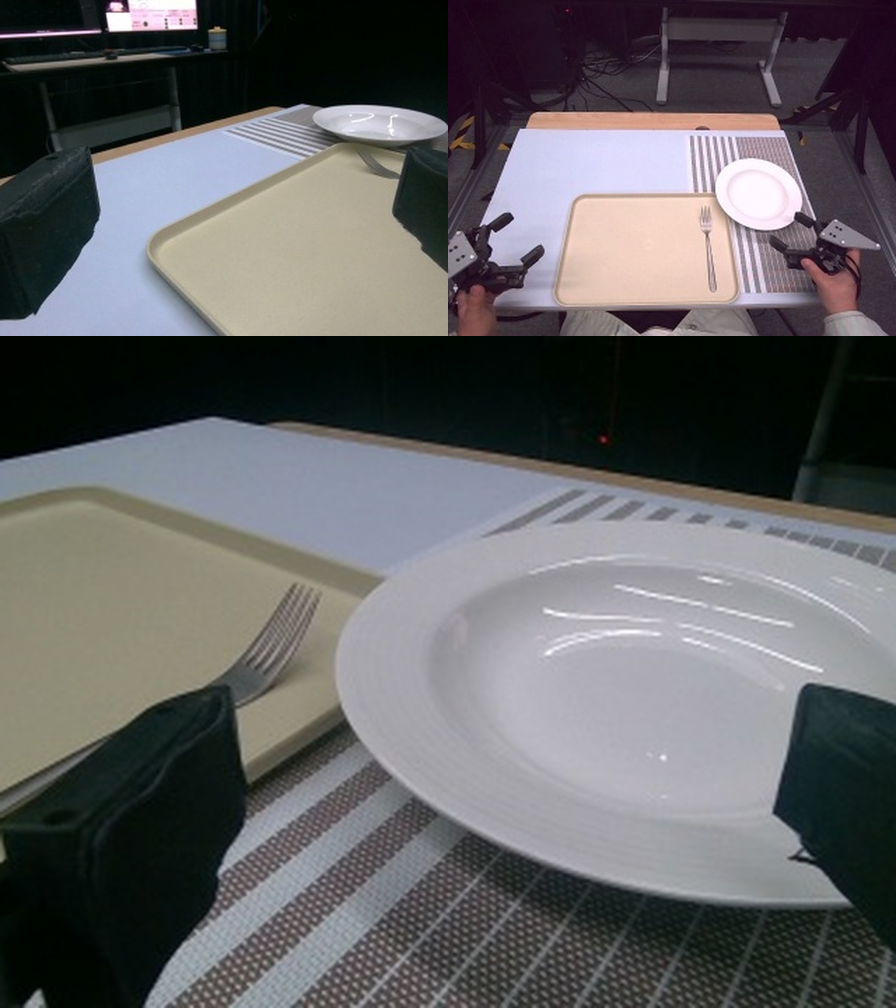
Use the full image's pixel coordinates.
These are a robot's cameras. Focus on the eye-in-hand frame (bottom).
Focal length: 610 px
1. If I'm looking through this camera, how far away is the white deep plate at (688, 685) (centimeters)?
22.2
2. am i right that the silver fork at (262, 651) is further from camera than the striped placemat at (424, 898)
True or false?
True.
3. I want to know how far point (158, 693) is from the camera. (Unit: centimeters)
24.0
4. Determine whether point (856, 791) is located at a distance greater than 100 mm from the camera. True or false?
False.
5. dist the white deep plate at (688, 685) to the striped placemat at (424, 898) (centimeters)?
12.6
